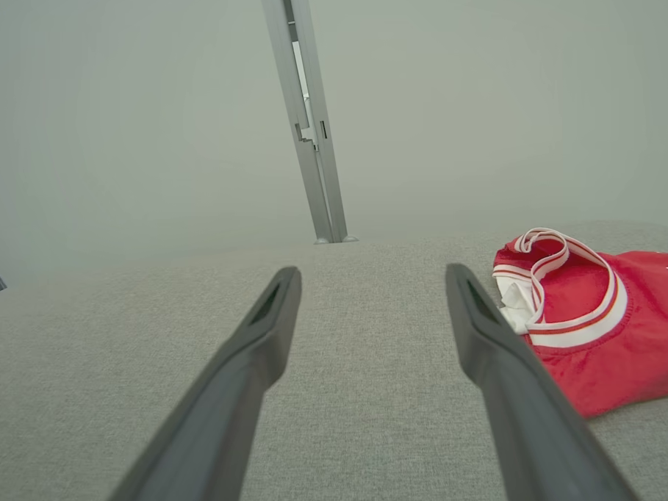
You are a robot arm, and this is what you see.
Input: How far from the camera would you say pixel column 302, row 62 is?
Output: roughly 27.4 inches
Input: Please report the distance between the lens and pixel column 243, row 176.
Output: roughly 32.3 inches
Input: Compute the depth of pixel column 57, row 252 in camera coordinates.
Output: roughly 39.8 inches
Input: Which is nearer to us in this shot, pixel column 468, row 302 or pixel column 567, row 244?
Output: pixel column 468, row 302
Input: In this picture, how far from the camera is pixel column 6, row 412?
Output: roughly 13.2 inches
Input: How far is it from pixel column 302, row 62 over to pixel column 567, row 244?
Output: roughly 23.2 inches
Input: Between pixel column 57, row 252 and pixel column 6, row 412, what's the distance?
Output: roughly 32.3 inches
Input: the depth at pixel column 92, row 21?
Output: roughly 28.3 inches
